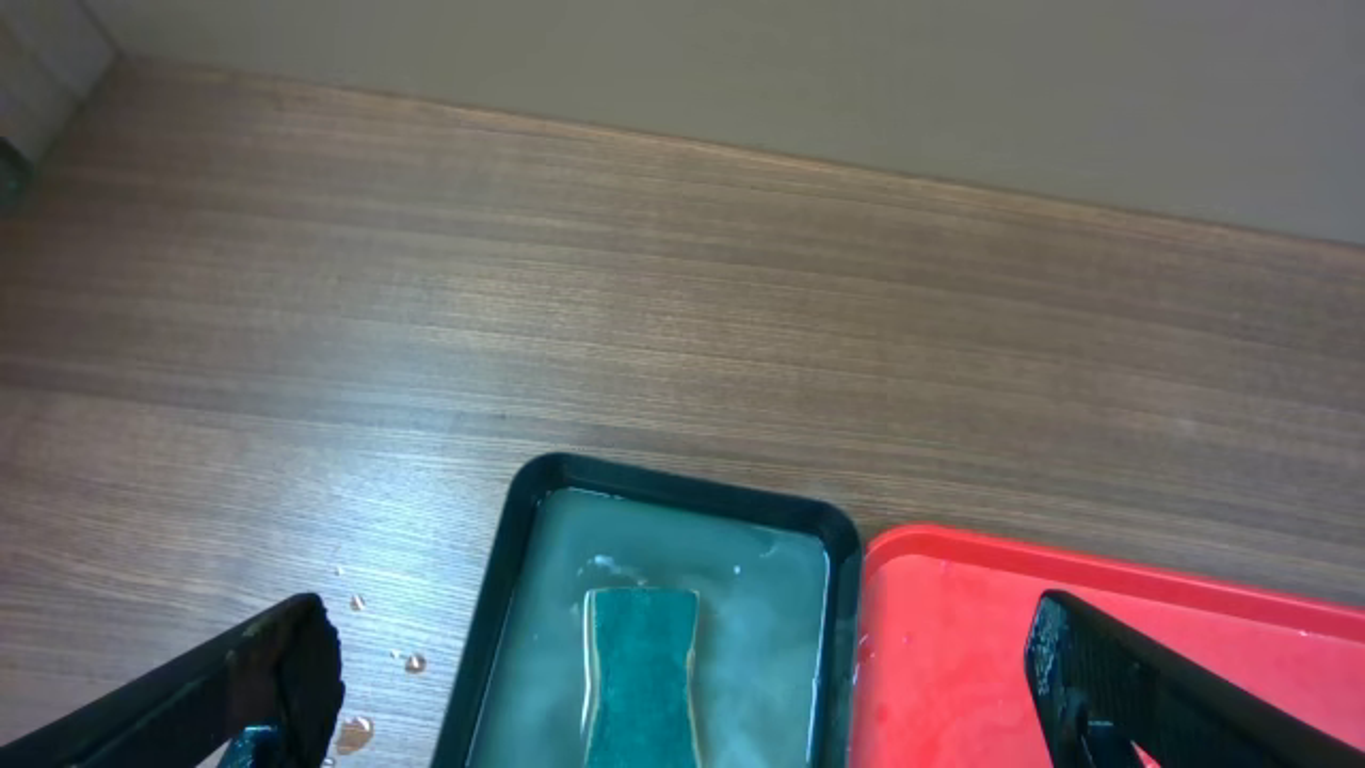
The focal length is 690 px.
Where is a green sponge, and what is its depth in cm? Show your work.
Pixel: (636, 619)
Edges: (589, 678), (689, 678)
Size in pixels = 689 - 589 = 100 px
Actual size ≈ 4.9 cm
Depth = focal length * actual size / size in pixels = 690 * 4.9 / 100 = 33.8 cm
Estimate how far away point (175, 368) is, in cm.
43.4
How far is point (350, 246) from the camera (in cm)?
47.6
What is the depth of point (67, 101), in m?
0.518
